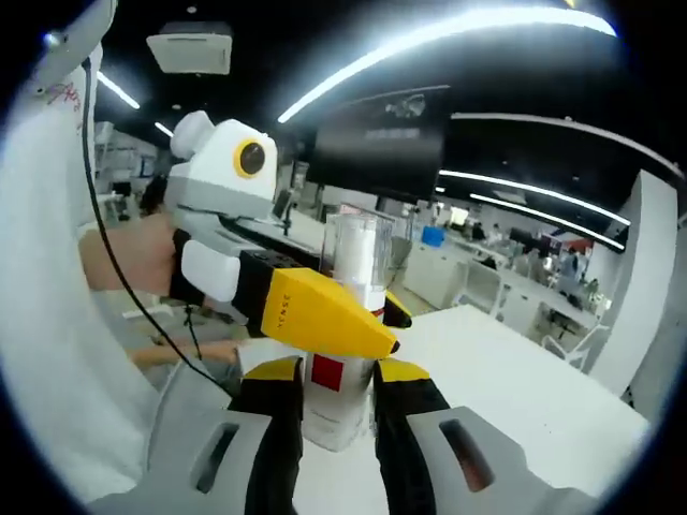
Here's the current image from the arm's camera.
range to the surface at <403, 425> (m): 0.056
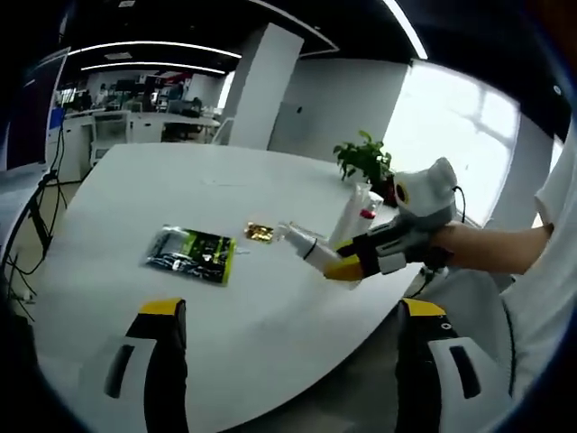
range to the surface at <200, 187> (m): 0.533
